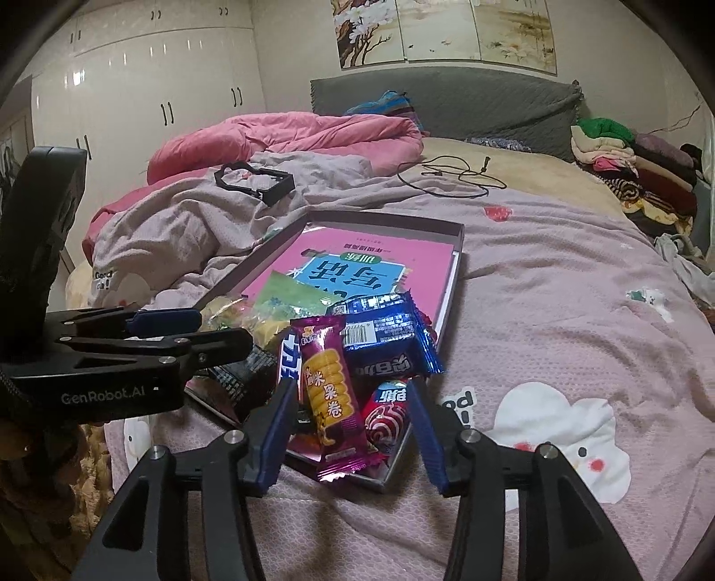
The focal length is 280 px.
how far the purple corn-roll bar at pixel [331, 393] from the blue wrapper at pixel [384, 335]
I'd say 4.9 centimetres.

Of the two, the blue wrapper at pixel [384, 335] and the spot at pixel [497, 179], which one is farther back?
The spot at pixel [497, 179] is the more distant one.

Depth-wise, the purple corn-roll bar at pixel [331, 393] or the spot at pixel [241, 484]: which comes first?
Looks like the spot at pixel [241, 484].

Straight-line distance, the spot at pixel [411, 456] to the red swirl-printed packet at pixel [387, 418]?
Somewhere around 3.6 centimetres.

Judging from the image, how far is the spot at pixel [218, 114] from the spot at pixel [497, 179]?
Estimated: 253.3 centimetres.

